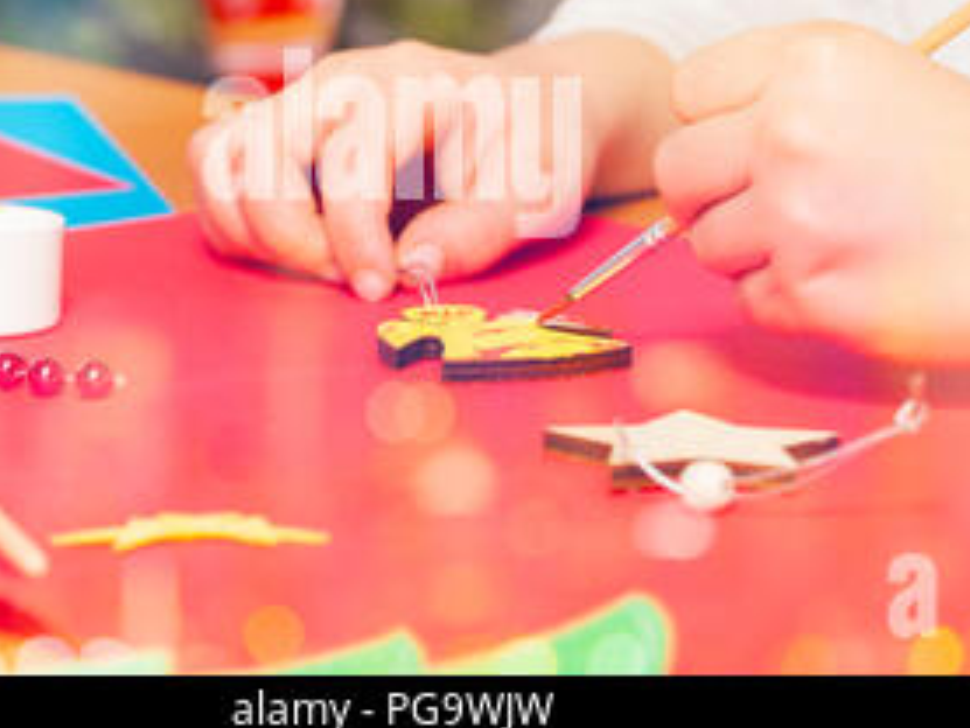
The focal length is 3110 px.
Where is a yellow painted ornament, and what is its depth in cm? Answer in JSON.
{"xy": [495, 344], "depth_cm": 87.2}
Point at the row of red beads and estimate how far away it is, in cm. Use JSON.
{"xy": [5, 369], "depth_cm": 84.4}
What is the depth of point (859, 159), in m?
0.82
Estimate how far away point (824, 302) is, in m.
0.83
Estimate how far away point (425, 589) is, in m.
0.70
